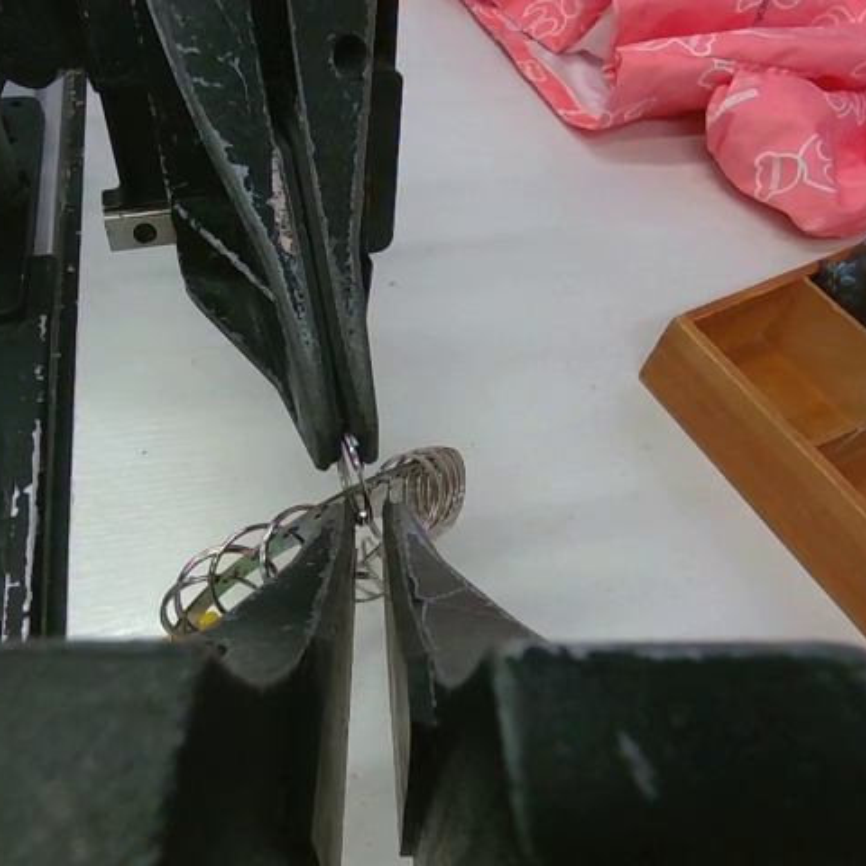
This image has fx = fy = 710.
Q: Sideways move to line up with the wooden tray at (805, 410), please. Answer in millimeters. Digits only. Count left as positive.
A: -233
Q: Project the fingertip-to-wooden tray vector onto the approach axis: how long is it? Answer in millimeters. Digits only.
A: 166
